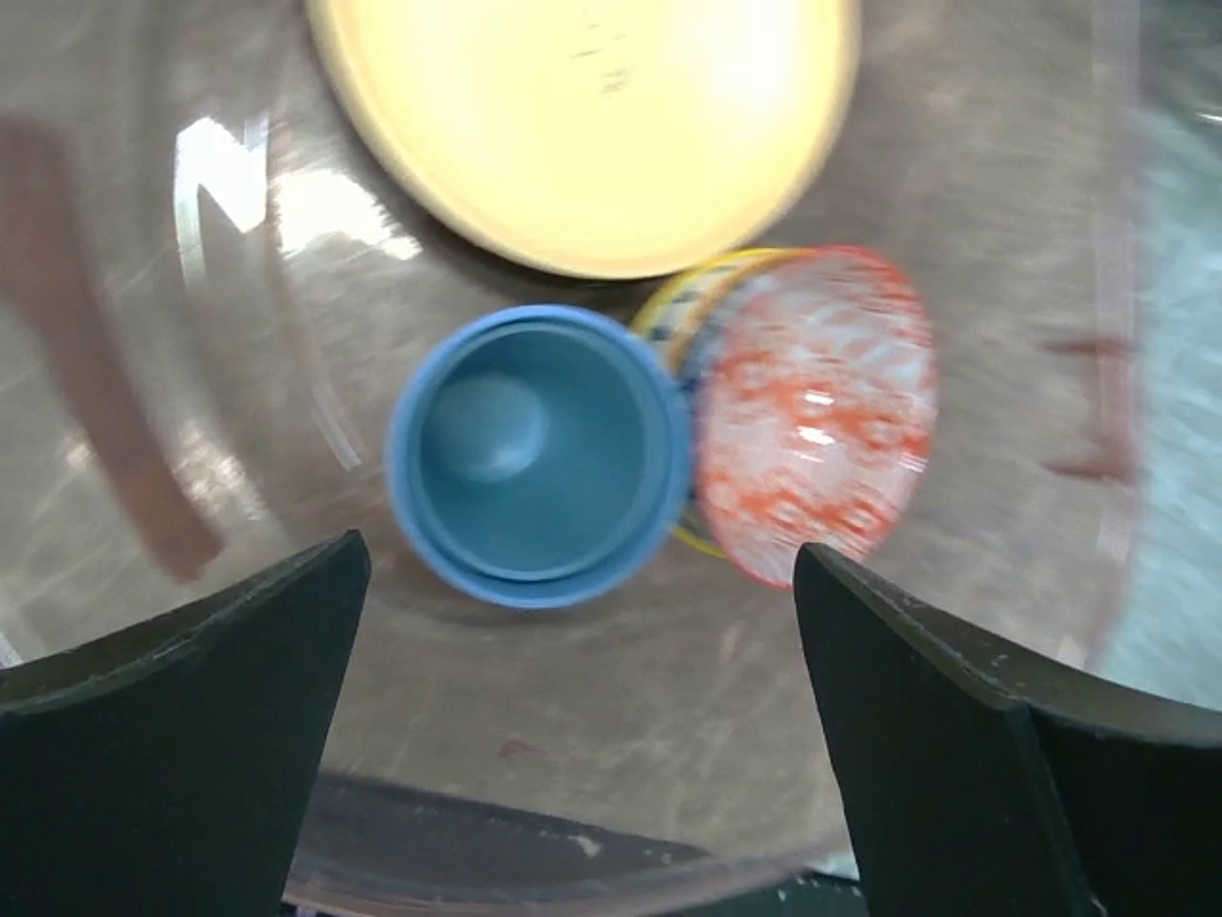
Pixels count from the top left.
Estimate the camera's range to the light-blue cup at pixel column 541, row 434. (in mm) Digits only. 334
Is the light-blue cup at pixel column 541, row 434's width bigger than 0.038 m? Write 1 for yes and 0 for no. 1
